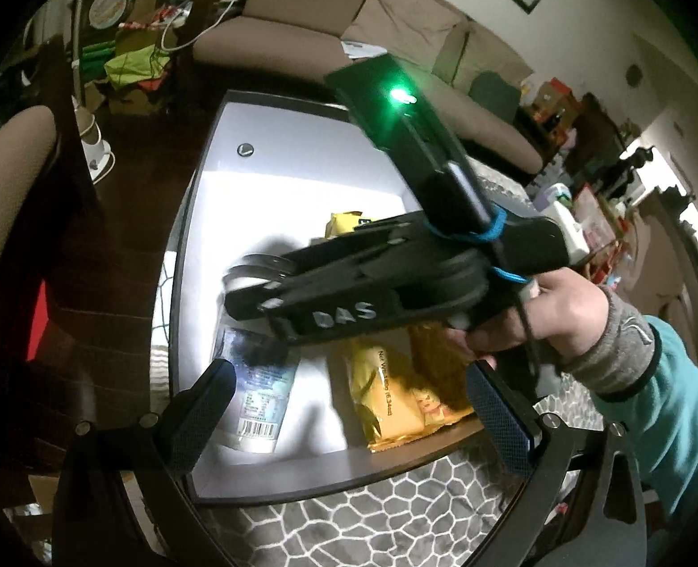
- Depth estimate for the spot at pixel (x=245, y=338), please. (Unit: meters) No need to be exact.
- about 0.17m
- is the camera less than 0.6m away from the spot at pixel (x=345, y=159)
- yep
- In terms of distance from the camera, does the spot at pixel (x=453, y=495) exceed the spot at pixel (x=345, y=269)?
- yep
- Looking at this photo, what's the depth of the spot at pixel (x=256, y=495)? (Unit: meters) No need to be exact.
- about 0.09m
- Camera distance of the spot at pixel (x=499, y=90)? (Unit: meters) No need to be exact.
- about 1.19m
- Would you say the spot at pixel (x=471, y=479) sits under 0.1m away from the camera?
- nope
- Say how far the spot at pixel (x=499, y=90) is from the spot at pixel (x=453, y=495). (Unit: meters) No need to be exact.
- about 1.90m
